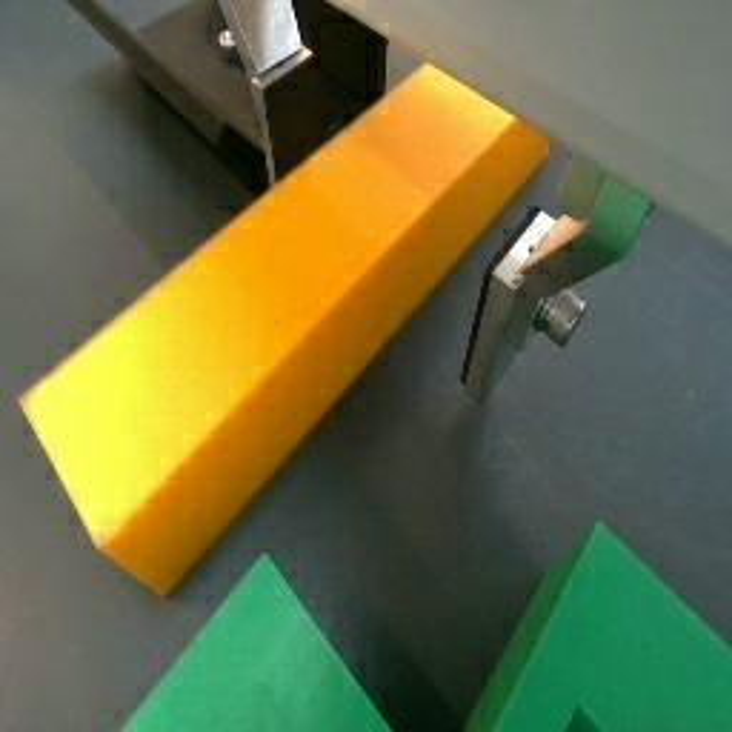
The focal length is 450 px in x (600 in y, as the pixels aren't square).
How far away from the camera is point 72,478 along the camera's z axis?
0.095 metres

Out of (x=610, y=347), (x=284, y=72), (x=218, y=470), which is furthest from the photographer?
(x=610, y=347)

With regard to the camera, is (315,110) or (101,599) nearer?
(101,599)

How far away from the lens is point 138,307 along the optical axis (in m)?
0.115

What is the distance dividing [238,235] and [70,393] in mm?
52

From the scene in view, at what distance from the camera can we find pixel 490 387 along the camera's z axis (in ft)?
0.429

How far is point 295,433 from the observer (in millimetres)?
131

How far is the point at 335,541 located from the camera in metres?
0.127

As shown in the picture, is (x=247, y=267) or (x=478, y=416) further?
(x=478, y=416)

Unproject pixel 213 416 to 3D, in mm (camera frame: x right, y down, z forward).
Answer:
(-33, 9, 102)

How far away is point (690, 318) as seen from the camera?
0.163 m

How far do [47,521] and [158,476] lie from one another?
59 mm

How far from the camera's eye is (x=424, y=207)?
13.1cm

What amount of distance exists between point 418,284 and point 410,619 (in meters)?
0.076

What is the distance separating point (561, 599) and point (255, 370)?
77 millimetres

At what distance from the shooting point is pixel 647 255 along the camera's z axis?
0.175 metres

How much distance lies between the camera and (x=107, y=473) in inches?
3.76

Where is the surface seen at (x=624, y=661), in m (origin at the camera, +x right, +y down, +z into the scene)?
(0.053, 0.044, 0.088)

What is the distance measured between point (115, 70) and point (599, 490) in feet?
0.844

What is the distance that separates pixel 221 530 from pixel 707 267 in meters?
0.193

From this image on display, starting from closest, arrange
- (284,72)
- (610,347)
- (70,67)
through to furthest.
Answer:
1. (284,72)
2. (610,347)
3. (70,67)

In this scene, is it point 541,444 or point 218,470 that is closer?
point 218,470

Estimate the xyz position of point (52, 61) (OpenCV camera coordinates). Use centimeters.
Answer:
(-15.6, -11.7, 22.6)
